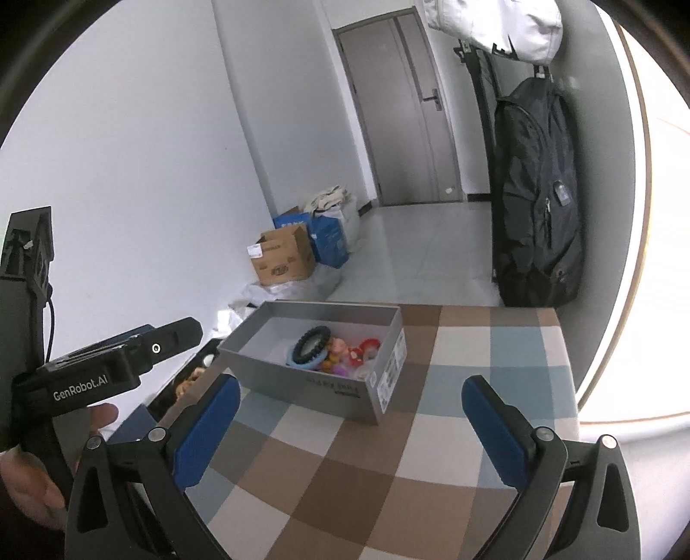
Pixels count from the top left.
- Looking at the picture, what's the actual width of the box at (281, 257)?
- about 11.5 inches
- How far off is the box at (281, 257) from the black backpack at (537, 226)?
- about 40.9 inches
- The checkered cloth or the black backpack: which one is nearer the camera?
- the checkered cloth
